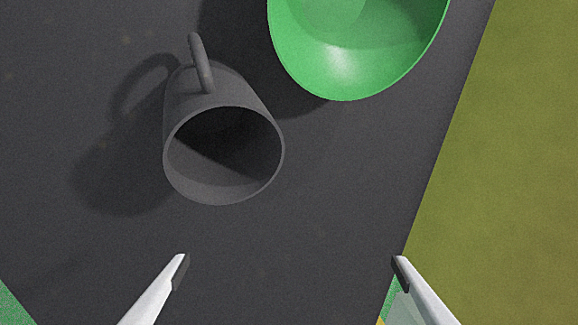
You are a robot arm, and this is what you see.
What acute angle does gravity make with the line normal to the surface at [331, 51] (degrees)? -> ~43 deg
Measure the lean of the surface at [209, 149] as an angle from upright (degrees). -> ~2 deg
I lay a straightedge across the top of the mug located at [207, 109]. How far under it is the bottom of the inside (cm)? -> ~11.6 cm
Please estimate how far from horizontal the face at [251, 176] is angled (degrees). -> ~89 deg
